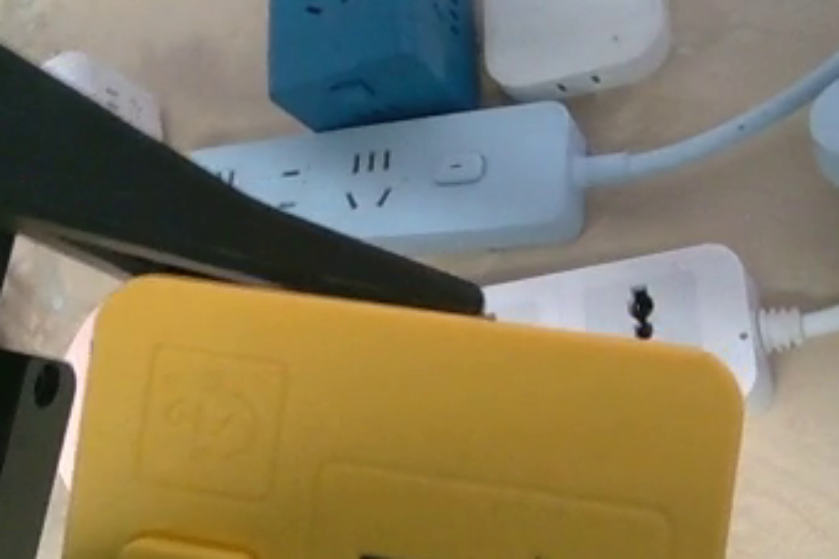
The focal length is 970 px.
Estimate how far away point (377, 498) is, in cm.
8.4
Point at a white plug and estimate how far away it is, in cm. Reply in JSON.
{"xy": [576, 11], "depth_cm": 33.8}
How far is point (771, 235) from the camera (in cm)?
30.7
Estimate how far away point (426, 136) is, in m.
0.34
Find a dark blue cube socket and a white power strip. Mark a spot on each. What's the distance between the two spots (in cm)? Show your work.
Dark blue cube socket: at (357, 16), depth: about 32.5 cm
White power strip: at (638, 296), depth: about 29.1 cm
Difference across the image: about 13.0 cm
Depth difference = 32.5 - 29.1 = 3.4 cm
Total distance = sqrt(difference across the image^2 + depth difference^2) = sqrt(13.0^2 + 3.4^2) = 13.4 cm
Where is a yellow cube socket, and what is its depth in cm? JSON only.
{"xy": [453, 557], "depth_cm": 8.3}
